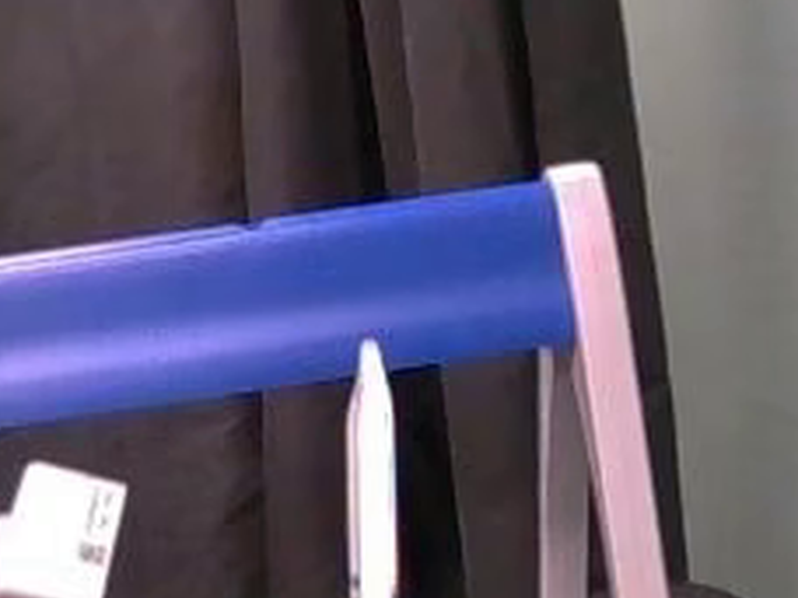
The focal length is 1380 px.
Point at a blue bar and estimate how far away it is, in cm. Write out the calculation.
Position in the image: (236, 309)
Opposite edges: (246, 225), (269, 384)
Size in the image = √((269 − 246)² + (384 − 225)²) = 161 px
True size ≈ 6.6 cm
Distance from the camera = focal length × true size ÷ size in the image = 1380 × 6.6 ÷ 161 = 56.6 cm
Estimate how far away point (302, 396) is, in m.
1.111
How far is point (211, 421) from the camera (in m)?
1.184
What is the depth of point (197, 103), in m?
1.156
